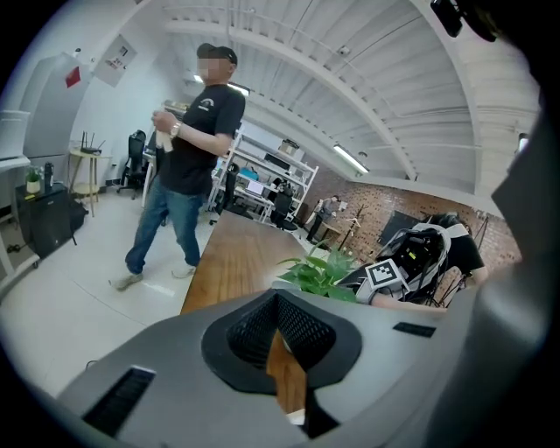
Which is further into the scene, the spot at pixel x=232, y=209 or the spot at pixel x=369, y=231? the spot at pixel x=369, y=231
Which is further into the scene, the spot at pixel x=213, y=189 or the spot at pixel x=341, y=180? the spot at pixel x=341, y=180
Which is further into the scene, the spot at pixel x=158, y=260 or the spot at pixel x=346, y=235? the spot at pixel x=346, y=235
